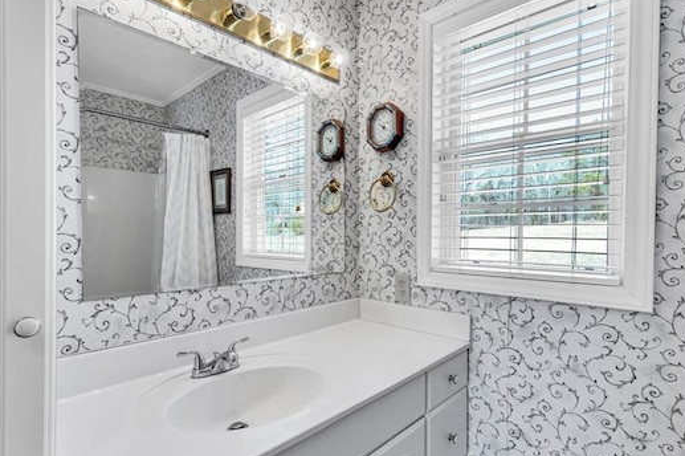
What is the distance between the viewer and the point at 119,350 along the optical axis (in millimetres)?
1023

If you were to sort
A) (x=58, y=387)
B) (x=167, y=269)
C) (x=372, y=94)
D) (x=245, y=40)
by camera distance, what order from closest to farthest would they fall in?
(x=58, y=387) < (x=167, y=269) < (x=245, y=40) < (x=372, y=94)

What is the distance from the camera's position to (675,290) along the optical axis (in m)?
1.02

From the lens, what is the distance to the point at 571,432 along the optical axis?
1183 millimetres

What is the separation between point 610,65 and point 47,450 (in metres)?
1.70

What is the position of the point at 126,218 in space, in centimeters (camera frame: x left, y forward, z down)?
(65, 108, -3)

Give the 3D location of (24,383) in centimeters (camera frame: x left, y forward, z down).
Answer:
(52, 57, 25)

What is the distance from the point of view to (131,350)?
104 centimetres

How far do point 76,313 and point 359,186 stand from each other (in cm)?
127

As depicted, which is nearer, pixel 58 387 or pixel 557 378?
pixel 58 387

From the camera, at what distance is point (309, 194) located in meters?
1.63

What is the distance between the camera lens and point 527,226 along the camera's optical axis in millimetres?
1314

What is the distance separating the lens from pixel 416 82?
63.7 inches

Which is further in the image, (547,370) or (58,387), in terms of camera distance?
(547,370)

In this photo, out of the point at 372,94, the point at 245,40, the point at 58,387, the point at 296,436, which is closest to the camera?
the point at 296,436

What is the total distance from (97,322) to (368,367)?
0.81m

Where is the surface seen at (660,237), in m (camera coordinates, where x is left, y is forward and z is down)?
(-0.93, 1.05, 0.03)

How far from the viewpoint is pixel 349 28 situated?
1.83m

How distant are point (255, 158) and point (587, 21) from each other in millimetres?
1233

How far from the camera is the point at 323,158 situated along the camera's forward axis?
5.56 ft

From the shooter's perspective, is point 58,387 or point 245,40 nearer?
point 58,387

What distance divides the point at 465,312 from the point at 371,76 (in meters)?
1.20

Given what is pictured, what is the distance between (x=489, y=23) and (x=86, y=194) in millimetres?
1522
